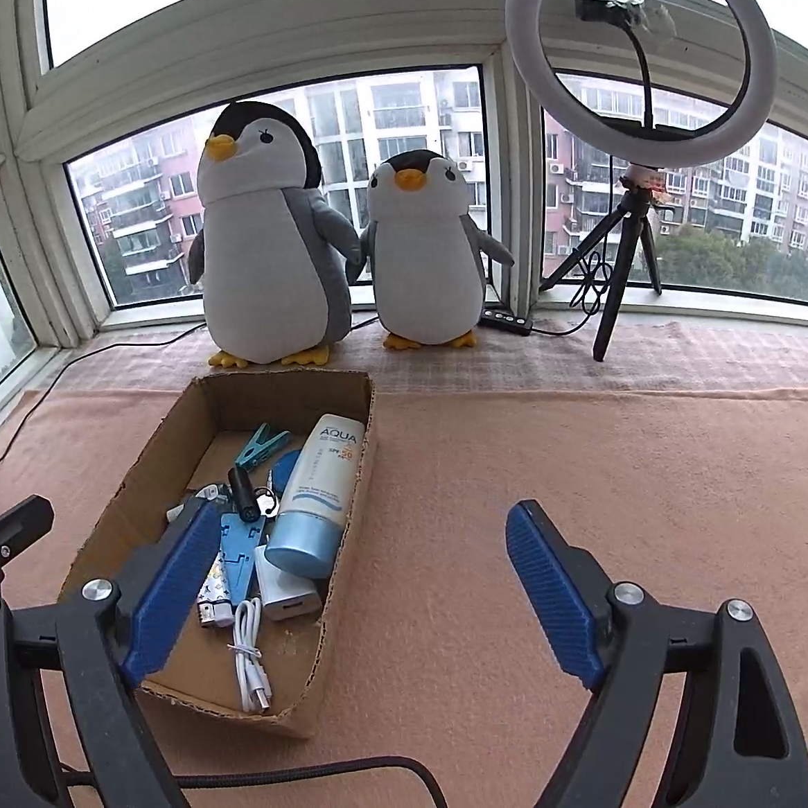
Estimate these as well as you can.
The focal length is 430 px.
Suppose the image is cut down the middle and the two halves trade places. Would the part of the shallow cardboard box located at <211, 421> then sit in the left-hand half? no
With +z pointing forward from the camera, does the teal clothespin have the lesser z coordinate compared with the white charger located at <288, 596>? no
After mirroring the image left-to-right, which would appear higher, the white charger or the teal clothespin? the teal clothespin
